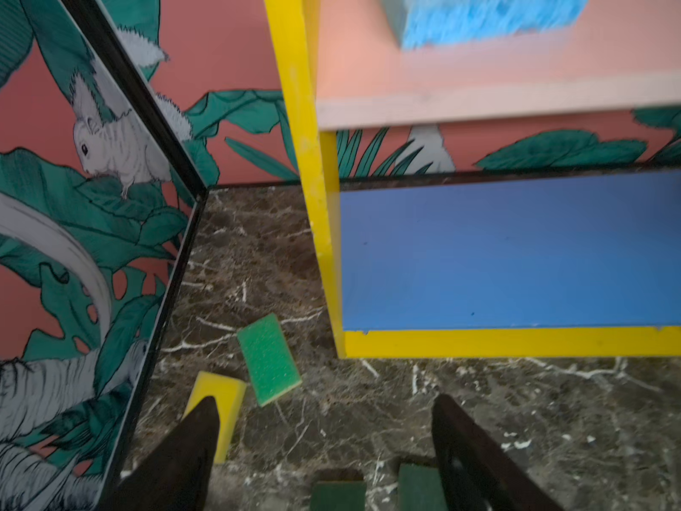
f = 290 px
(1) What's the z-distance of the green sponge located at (270, 363) from the camera? Answer in a sentence.
Solution: The estimated depth of the green sponge located at (270, 363) from the camera is 44.7 centimetres.
(2) I need the length of the green sponge located at (270, 363). Answer in a sentence.
Solution: In real life, the green sponge located at (270, 363) is about 11.5 centimetres long.
(3) Quick one: is the green sponge located at (270, 363) under 10 centimetres wide? Write 1 for yes and 0 for no.
Solution: 1
(4) Give me the direct distance from the yellow sponge located at (216, 386) to the green sponge located at (270, 363). Answer in a sentence.
Solution: The green sponge located at (270, 363) lies at a distance from the yellow sponge located at (216, 386) of about 8.3 centimetres.
